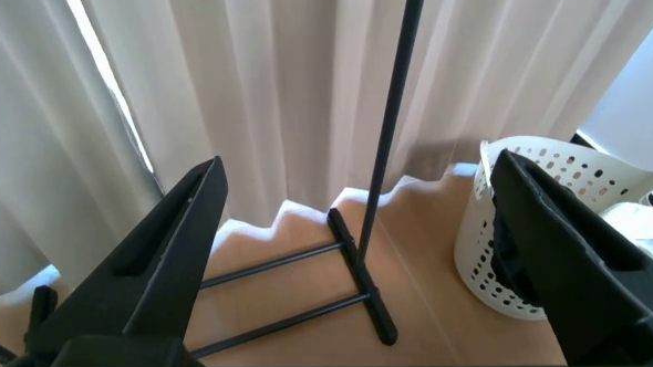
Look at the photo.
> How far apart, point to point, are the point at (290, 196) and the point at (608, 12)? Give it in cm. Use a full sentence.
The Euclidean distance from the point at (290, 196) to the point at (608, 12) measures 96.6 centimeters.
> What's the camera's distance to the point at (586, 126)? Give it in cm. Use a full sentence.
Looking through the camera, the point at (586, 126) is about 124.0 centimeters away.
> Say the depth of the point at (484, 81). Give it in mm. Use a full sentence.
The camera sees the point at (484, 81) at a depth of 924 millimeters.
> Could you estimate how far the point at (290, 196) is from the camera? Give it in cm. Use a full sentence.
Looking through the camera, the point at (290, 196) is about 105.2 centimeters away.
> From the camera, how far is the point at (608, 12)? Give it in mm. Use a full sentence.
The distance from the camera to the point at (608, 12) is 909 millimeters.
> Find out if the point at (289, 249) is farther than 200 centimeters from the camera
No
